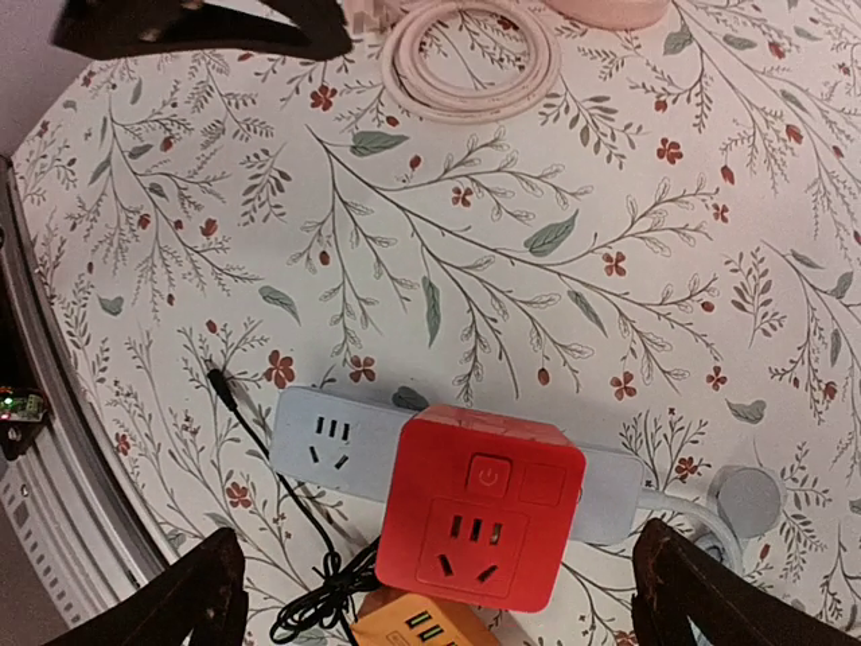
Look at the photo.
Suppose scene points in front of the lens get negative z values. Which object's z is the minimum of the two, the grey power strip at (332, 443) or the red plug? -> The grey power strip
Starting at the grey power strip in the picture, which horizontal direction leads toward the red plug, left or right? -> Right
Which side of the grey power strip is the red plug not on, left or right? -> Left
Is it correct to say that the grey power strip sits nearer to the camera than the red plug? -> No
